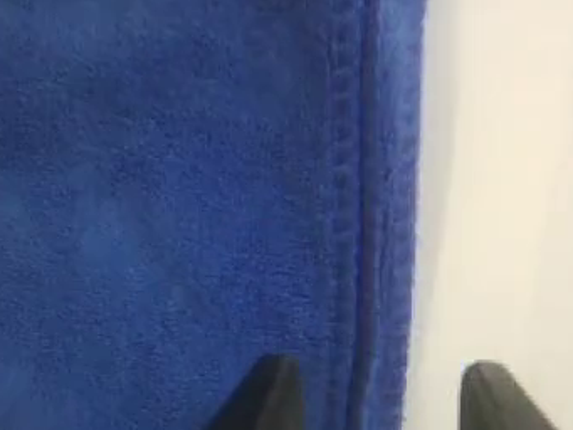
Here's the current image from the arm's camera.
Operator: Can you see the towel?
Robot: Yes.
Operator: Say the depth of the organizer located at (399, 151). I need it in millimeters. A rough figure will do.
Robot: I can't find the organizer in this picture.
